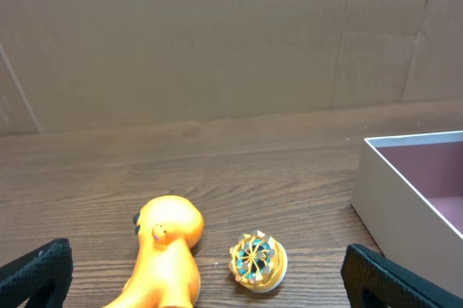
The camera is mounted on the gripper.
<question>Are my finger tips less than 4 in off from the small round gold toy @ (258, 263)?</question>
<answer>no</answer>
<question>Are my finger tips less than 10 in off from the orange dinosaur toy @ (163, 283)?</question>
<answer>yes</answer>
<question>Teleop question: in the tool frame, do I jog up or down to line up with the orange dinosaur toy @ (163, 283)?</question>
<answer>down</answer>
